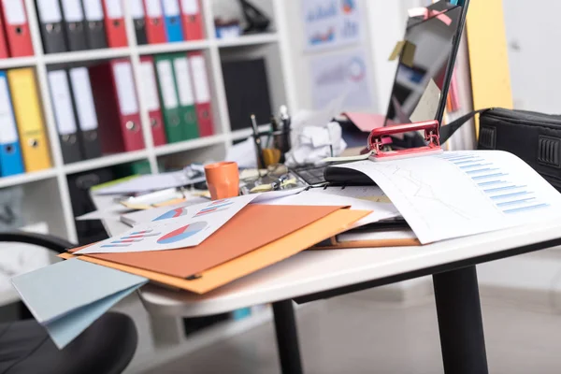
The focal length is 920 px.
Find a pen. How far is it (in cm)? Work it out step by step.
Pixel: (257, 141)
Edges: (252, 114), (262, 166)
Size in the image = sqrt((262 - 252)^2 + (166 - 114)^2) = 53 px
Actual size ≈ 9.4 cm
Depth = focal length * actual size / size in the image = 920 * 9.4 / 53 = 163.2 cm
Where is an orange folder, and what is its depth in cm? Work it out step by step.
Pixel: (247, 260)
Edges: (62, 257), (367, 212)
Size in the image = sqrt((367 - 62)^2 + (257 - 212)^2) = 308 px
Actual size ≈ 30.7 cm
Depth = focal length * actual size / size in the image = 920 * 30.7 / 308 = 91.7 cm
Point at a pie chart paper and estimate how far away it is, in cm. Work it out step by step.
Pixel: (173, 229)
Edges: (76, 253), (257, 194)
Size in the image = sqrt((257 - 76)^2 + (253 - 194)^2) = 190 px
Actual size ≈ 21.9 cm
Depth = focal length * actual size / size in the image = 920 * 21.9 / 190 = 106.0 cm
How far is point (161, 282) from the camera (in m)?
0.89
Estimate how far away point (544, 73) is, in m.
1.88
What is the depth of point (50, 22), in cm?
211.5
